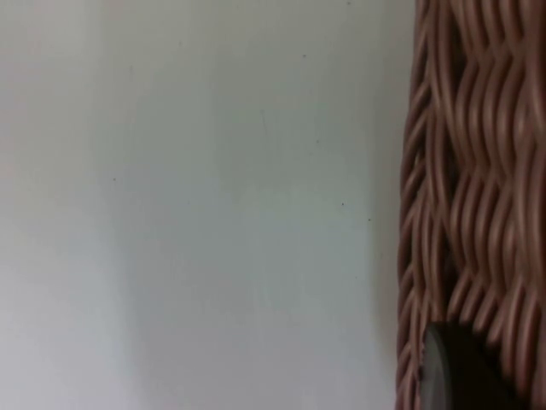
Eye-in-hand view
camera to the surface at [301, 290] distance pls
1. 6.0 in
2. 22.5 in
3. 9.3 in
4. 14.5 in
3.
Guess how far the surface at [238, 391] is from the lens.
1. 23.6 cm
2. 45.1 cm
1.
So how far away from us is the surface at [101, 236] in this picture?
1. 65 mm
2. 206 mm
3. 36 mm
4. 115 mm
2.
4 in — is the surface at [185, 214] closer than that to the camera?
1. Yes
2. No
2.
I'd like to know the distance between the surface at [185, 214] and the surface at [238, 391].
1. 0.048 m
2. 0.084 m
2.
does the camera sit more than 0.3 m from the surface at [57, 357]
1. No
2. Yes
1.
